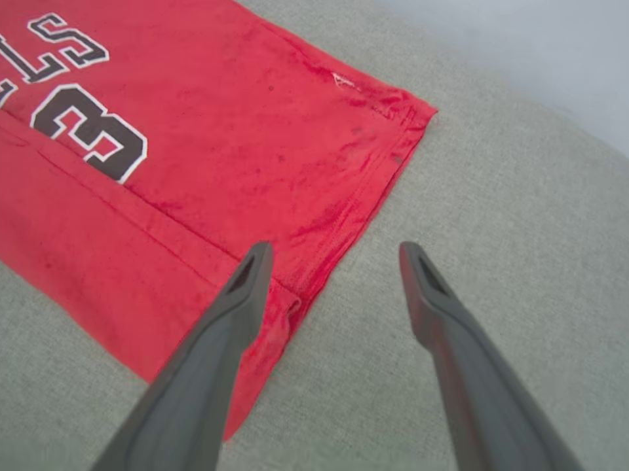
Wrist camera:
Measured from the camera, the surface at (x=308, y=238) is 21 cm away.
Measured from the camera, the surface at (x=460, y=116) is 26 cm away.
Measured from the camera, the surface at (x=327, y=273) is 20 cm away.
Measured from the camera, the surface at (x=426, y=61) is 29 cm away.
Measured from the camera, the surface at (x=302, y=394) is 19 cm away.
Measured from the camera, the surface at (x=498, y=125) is 27 cm away.
